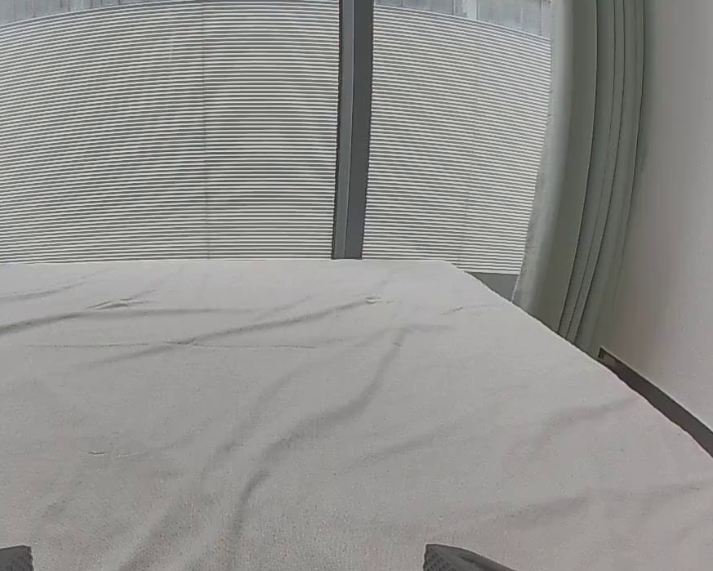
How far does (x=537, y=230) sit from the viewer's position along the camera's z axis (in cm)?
160.0

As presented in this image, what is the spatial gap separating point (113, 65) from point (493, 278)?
158.8 centimetres

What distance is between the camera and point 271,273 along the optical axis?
123.1 centimetres

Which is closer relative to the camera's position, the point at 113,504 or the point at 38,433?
the point at 113,504

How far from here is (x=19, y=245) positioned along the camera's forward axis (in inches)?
48.14

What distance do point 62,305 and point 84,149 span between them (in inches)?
28.44

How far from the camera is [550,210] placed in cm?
156.8

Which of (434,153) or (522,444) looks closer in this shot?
(522,444)

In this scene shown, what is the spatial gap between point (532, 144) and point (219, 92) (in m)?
1.149

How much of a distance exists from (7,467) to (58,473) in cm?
7.2

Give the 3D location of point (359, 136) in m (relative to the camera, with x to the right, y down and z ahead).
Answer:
(0.025, -0.492, 1.417)

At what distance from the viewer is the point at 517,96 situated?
60.78 inches

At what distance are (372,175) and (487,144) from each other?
0.451 m

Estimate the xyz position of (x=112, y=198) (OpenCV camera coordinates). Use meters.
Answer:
(-0.834, -0.329, 1.315)

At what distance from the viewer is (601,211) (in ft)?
5.209

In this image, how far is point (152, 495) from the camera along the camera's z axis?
37.8 centimetres

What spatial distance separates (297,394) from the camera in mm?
619

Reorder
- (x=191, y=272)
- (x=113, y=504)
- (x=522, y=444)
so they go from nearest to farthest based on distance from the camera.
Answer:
(x=113, y=504), (x=522, y=444), (x=191, y=272)

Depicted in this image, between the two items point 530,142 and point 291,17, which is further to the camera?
point 530,142

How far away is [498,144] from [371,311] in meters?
0.951

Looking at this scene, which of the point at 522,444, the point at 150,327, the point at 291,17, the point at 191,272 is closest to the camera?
the point at 522,444

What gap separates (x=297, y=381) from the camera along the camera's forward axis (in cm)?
65.9

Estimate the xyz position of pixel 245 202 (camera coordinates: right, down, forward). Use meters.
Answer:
(-0.383, -0.300, 1.475)
